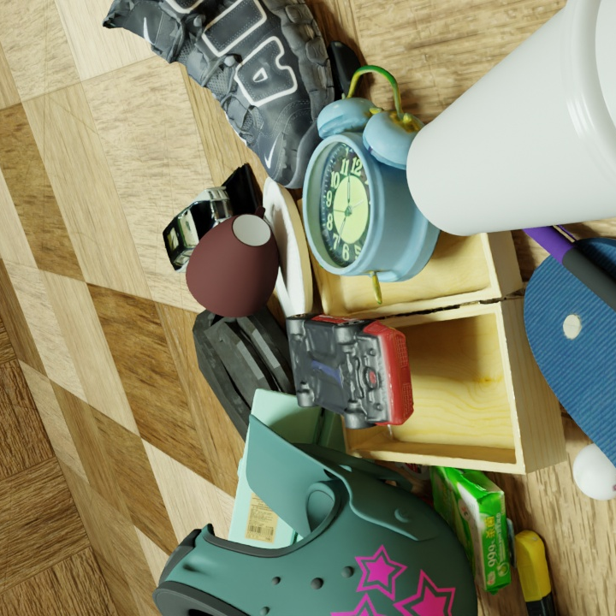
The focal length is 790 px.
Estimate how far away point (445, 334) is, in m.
0.61
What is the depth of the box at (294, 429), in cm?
79.0
